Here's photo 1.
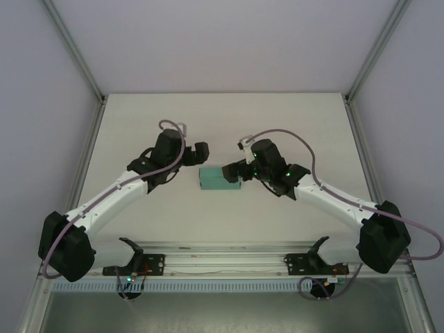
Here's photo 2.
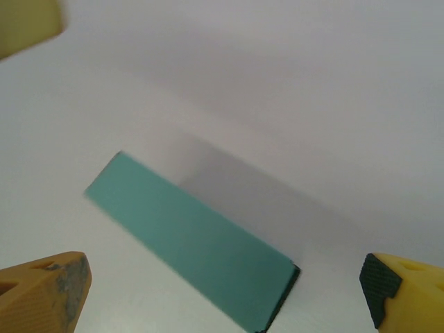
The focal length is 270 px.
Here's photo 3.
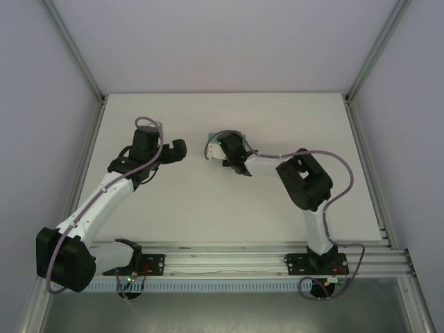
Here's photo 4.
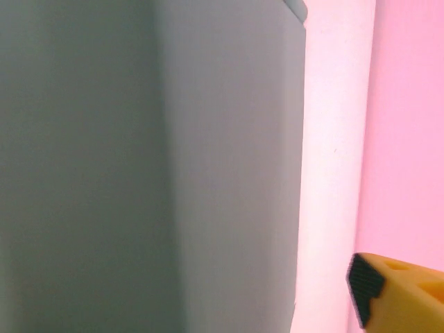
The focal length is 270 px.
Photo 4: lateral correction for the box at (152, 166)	3.0 centimeters left
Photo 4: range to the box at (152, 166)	11.0 centimeters
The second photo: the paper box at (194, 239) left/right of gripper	left
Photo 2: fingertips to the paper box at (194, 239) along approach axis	6.1 centimeters
